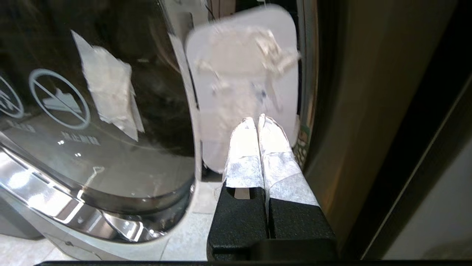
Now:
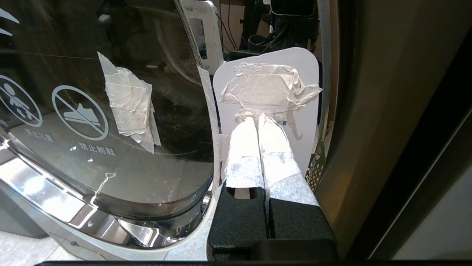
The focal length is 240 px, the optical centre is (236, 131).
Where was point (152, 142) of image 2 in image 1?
[135, 127]
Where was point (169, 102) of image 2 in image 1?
[146, 81]
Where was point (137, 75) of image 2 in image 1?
[112, 52]
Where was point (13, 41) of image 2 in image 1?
out of view
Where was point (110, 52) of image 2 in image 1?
[81, 26]
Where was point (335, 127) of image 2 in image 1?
[320, 104]
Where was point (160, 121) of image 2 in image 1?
[139, 102]
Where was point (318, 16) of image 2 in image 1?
out of view
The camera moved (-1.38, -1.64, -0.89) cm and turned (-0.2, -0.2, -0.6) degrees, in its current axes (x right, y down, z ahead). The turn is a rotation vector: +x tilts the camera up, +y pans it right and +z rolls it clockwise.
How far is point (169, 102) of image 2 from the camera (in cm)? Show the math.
Same point in image 1: (146, 81)
Lens distortion: small
Corrected for the turn = (146, 81) rotated by (0.2, 0.2, 0.6) degrees = (147, 79)
Shift in y = 79 - 102 = -23 px
Pixels from centre = 79 - 131 = -52 px
Depth = (focal length × move down - pixels from centre × move ahead) / shift = (240 × (-1.64) - (-52) × (-0.89)) / (-23) = (-393.6 - 46.28) / (-23) = -439.88 / (-23) = 19.1 cm
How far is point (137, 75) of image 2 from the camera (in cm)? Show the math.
Same point in image 1: (112, 52)
Lens distortion: small
Corrected for the turn = (112, 52) rotated by (0.2, 0.2, 0.6) degrees = (114, 50)
Shift in y = 50 - 75 = -25 px
Pixels from centre = 50 - 131 = -81 px
Depth = (focal length × move down - pixels from centre × move ahead) / shift = (240 × (-1.64) - (-81) × (-0.89)) / (-25) = (-393.6 - 72.09) / (-25) = -465.69 / (-25) = 18.6 cm
